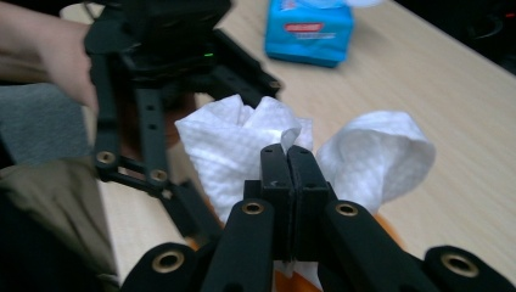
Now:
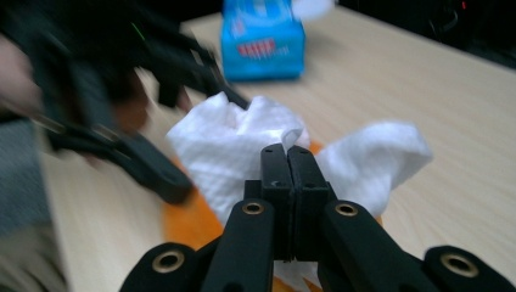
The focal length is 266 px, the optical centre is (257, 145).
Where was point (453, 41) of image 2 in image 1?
[487, 52]
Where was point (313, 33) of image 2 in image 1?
[360, 22]
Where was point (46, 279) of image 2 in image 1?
[74, 213]
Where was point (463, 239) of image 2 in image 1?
[469, 249]
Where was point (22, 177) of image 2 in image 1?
[36, 110]
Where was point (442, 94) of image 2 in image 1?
[475, 108]
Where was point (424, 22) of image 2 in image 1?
[462, 26]
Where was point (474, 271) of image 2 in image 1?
on the gripper
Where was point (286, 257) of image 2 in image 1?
on the gripper
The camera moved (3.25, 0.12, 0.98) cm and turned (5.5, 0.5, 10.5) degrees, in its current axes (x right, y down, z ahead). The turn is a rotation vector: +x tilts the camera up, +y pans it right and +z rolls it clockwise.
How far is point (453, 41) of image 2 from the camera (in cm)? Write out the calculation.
Match in image 1: (487, 52)
Lens distortion: small
Without the rotation = (487, 52) rotated by (-5.5, -0.5, -10.5) degrees = (457, 42)
Parallax in x = 457 − 453 = 4 px, too small to triangulate
Depth by eye ≈ 152.3 cm
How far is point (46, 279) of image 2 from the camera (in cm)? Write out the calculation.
Match in image 1: (74, 213)
Lens distortion: small
Without the rotation = (74, 213) rotated by (-5.5, -0.5, -10.5) degrees = (82, 276)
Parallax in x = 82 − 46 = 36 px
Pixels from centre = 82 − 257 = -175 px
Depth = (focal length × move right − pixels from centre × move ahead) / parallax = (266 × 3.25 − (-175) × 0.98) / 36 = (864.5 − (-171.5)) / 36 = 1036 / 36 = 28.8 cm
